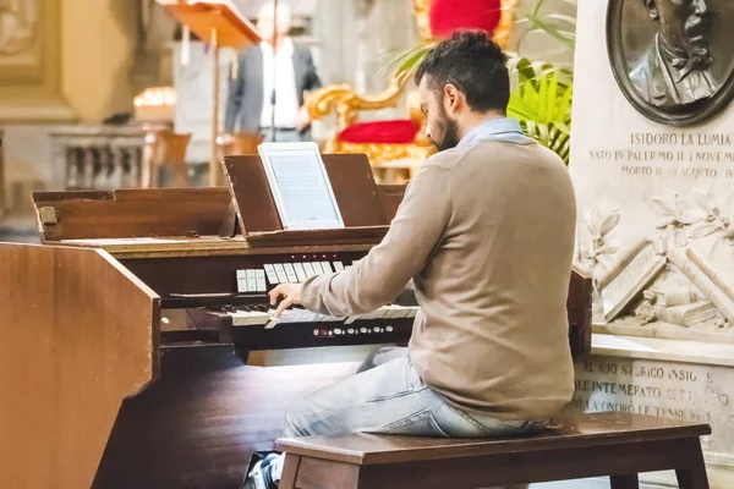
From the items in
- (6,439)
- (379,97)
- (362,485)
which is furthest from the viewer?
(379,97)

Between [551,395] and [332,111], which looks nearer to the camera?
[551,395]

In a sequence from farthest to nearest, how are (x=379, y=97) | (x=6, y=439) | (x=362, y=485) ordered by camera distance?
(x=379, y=97)
(x=6, y=439)
(x=362, y=485)

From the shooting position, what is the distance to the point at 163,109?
13.8m

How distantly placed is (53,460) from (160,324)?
67 centimetres

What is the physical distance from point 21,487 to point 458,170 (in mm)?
1889

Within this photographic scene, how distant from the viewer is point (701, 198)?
662 cm

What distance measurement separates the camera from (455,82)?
4897 mm

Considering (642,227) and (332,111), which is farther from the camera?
(332,111)

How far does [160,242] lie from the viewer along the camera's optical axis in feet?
19.0

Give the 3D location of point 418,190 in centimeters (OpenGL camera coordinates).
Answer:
(12, 13, -473)

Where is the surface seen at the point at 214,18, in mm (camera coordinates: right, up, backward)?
(-964, 1428, -12698)

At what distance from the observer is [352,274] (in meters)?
4.91

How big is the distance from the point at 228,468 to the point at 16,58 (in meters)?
8.09

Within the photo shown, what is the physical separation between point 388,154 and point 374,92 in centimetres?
171

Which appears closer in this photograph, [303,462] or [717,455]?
[303,462]

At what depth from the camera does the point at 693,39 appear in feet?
21.6

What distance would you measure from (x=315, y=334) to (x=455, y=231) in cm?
105

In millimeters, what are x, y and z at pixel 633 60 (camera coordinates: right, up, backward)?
(911, 630, -6873)

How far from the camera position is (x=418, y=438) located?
16.2 ft

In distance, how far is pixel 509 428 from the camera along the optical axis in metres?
4.92

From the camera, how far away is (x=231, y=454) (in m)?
6.66

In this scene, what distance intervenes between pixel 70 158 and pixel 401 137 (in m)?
4.18
